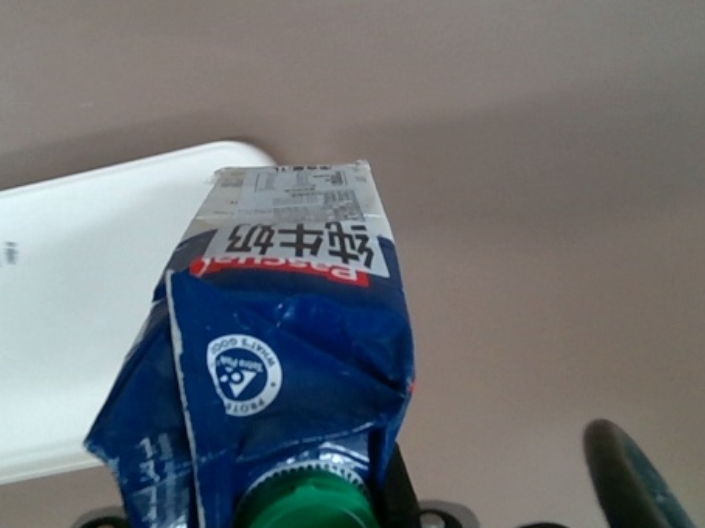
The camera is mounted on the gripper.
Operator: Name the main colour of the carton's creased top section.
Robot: Dark blue
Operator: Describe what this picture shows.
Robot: A crumpled milk carton with a screw cap lies in front of the camera, with a white flat-looking object behind it and a plain greyish-brown surface around them.
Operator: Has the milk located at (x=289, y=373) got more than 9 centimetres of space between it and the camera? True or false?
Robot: True
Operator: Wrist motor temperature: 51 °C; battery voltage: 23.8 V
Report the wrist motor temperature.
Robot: The wrist motor temperature is 51 °C.
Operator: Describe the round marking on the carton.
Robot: It is a white ring with lettering around it and a triangular logo in the middle.
